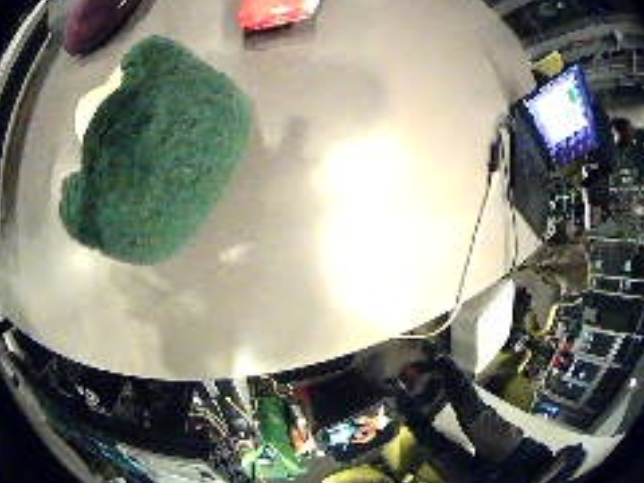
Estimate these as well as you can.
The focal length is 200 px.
At what distance from the camera does the spot at (x=374, y=221) appear?
=> The distance between the lens and the spot at (x=374, y=221) is 20.5 cm.
What is the Euclidean distance between the spot at (x=242, y=162) and the spot at (x=363, y=79)?
=> The distance separating the spot at (x=242, y=162) and the spot at (x=363, y=79) is roughly 16.3 cm.
Depth of the spot at (x=272, y=352) from the viewer?
=> In this image, the depth of the spot at (x=272, y=352) is roughly 18.9 cm.
Need depth of the spot at (x=304, y=46) from the camera.
=> From the viewpoint of this photo, the spot at (x=304, y=46) is 15.2 cm away.
What depth does the camera see the spot at (x=242, y=162) at?
=> The spot at (x=242, y=162) sits 15.7 cm from the camera.
How far is the spot at (x=363, y=79) from where the picture was taken?
=> The spot at (x=363, y=79) lies at roughly 17.9 cm from the camera.
